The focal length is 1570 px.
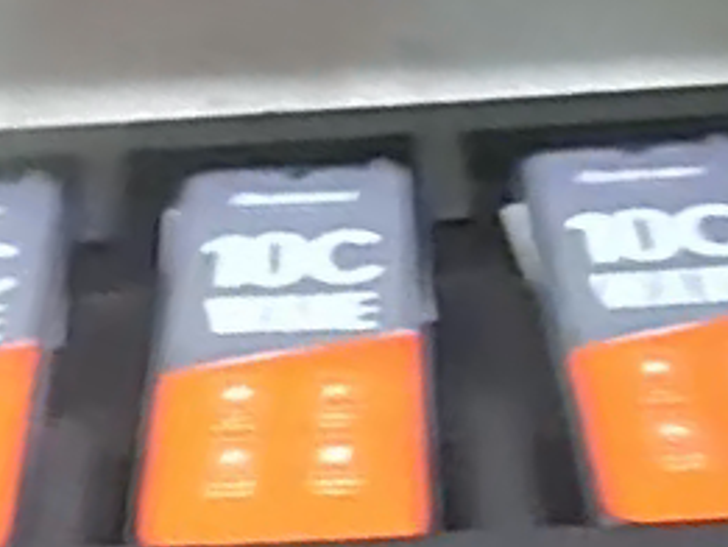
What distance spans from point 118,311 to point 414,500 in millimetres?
121

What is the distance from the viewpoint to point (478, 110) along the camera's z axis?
1.805 feet

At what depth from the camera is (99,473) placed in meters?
0.427

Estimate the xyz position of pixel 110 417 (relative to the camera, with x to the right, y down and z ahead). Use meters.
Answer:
(-0.073, 0.041, 0.446)

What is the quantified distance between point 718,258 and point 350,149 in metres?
0.129

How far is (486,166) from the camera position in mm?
535

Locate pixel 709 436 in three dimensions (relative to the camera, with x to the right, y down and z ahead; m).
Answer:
(0.093, 0.044, 0.433)

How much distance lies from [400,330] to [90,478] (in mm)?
104

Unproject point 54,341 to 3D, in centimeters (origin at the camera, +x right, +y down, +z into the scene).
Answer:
(-9.5, 2.1, 47.6)

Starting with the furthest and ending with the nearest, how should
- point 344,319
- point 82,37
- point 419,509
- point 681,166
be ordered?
point 82,37, point 681,166, point 344,319, point 419,509

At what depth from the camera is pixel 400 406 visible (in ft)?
1.459

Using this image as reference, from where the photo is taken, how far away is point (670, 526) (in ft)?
1.335

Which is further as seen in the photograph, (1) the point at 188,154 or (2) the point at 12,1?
(2) the point at 12,1

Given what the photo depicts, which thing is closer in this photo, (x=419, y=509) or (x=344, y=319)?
(x=419, y=509)

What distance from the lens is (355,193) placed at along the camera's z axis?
52.3 centimetres

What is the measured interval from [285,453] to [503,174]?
0.149 m

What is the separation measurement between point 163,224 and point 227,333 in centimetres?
5.8

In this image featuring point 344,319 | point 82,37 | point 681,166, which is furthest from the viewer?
point 82,37

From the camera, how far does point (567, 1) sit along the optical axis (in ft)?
2.652

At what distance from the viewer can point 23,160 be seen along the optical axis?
541 mm

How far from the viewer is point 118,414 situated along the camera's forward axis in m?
0.446

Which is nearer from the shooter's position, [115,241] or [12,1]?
[115,241]

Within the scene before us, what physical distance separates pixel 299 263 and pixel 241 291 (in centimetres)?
2.2
